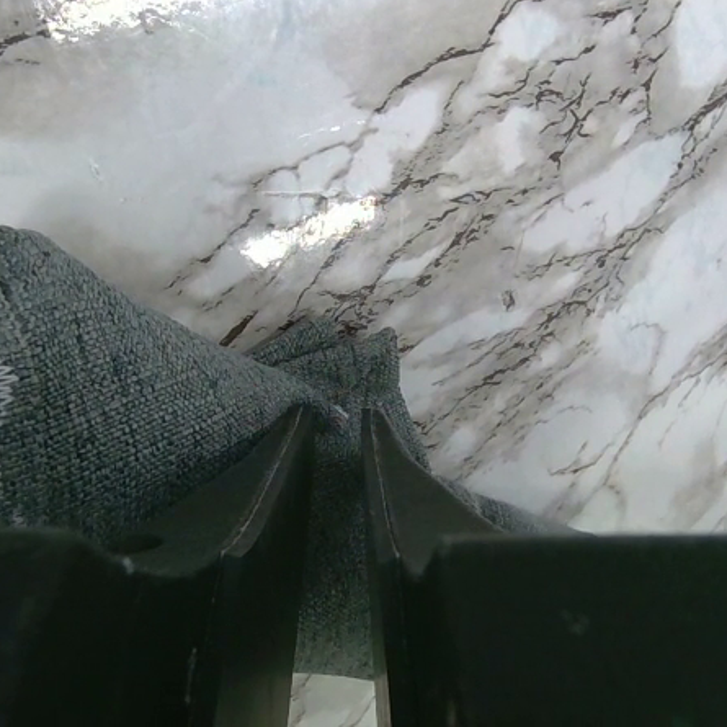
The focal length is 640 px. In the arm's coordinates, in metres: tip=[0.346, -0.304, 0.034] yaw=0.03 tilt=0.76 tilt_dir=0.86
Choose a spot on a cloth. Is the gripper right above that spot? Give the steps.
Cloth: pixel (51, 401)
Going straight down, the gripper lands at: (314, 407)
Gap right in the picture: about -0.057 m
Gap up in the picture: about 0.021 m
Picture right, in the arm's axes = (cos(yaw), sin(yaw)) = (cos(0.03), sin(0.03)) = (1.000, 0.030)
Picture up, in the arm's axes = (-sin(yaw), cos(yaw)) = (-0.030, 1.000)
Move = gap right * picture right + gap up * picture up = -0.057 * (1.000, 0.030) + 0.021 * (-0.030, 1.000) = (-0.058, 0.019) m
New position = tip + move = (0.346, -0.304) + (-0.058, 0.019) = (0.288, -0.285) m
Length of the move = sqrt((-0.058)^2 + 0.019^2) = 0.061 m
Lined up (within 0.02 m)? 0.061 >= 0.02, so no
